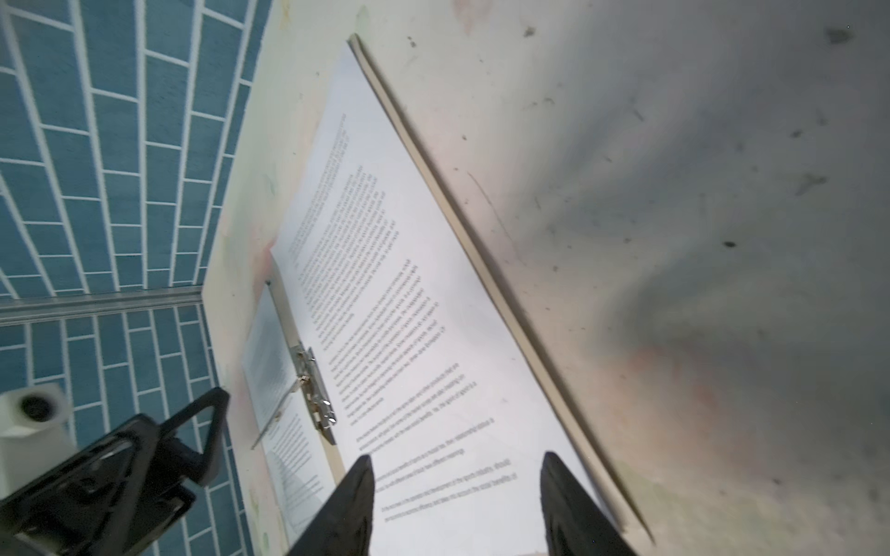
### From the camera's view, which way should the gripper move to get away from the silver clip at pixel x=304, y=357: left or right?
right

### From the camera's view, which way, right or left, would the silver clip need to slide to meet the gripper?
right

